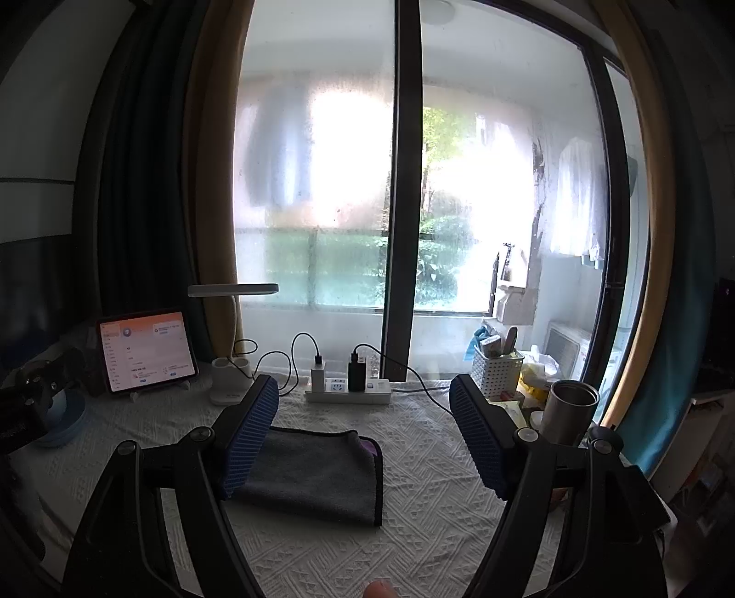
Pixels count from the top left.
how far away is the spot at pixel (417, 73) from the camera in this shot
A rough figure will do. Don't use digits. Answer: Fifty-nine centimetres.
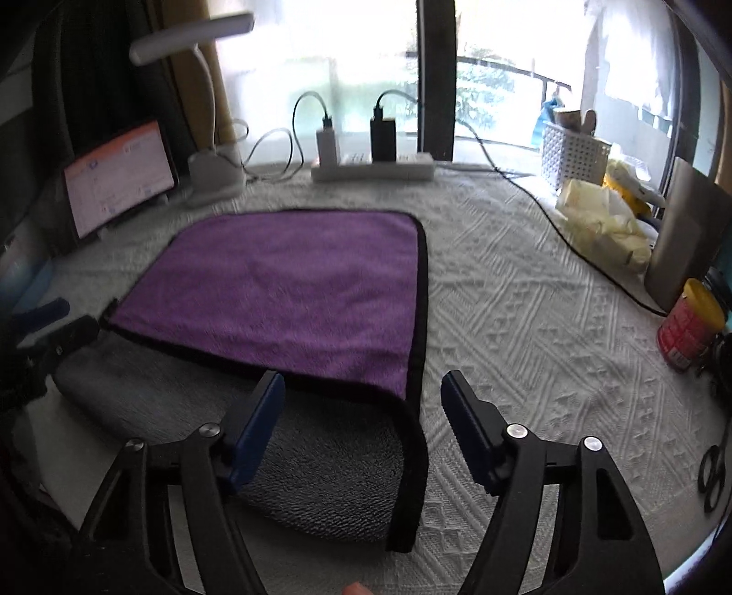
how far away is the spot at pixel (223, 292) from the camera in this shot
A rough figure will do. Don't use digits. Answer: Twenty-one centimetres.
